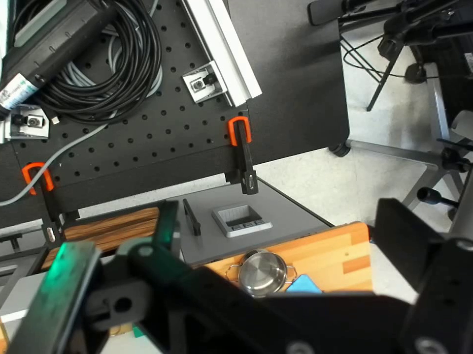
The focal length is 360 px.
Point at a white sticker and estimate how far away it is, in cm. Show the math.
Position in the image: (19, 89)
Edge pixels: (3, 107), (28, 81)
Apparent size = √((28 − 3)² + (107 − 81)²) = 36 px
True size ≈ 4.2 cm
Depth = focal length × true size ÷ apparent size = 360 × 4.2 ÷ 36 = 42.0 cm
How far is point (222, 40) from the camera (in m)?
0.493
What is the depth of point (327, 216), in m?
1.512
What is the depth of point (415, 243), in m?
0.131
